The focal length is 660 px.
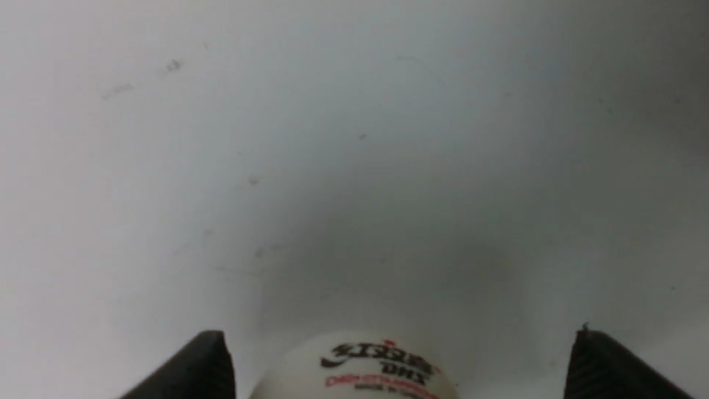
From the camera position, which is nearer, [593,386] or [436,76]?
[593,386]

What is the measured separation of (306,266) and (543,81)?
2.39 inches

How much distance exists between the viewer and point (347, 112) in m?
0.137

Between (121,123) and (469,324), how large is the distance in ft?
0.276

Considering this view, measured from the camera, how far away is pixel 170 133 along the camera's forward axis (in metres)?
0.142

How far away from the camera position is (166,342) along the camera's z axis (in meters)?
0.139

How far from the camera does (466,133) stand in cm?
13.4

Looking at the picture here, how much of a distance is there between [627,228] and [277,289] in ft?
0.232

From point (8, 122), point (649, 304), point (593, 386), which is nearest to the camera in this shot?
point (593, 386)

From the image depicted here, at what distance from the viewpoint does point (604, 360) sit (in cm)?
9.9

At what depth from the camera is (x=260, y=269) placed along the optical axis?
13.7cm

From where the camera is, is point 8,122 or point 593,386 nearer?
point 593,386

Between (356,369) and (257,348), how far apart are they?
4.1cm

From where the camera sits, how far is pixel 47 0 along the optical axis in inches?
5.86

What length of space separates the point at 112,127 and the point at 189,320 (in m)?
0.044

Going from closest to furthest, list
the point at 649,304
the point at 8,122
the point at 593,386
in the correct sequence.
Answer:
the point at 593,386, the point at 649,304, the point at 8,122

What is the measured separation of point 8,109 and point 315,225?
0.072 meters

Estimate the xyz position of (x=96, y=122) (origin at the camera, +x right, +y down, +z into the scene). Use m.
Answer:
(-0.055, -0.016, 0.145)

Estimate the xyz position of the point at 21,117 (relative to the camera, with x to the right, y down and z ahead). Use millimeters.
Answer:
(-71, -18, 147)

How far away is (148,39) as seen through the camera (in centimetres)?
14.5

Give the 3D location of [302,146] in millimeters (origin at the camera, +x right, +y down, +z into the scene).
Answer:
(-11, -11, 138)

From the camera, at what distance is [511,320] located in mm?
129

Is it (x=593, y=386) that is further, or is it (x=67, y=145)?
(x=67, y=145)
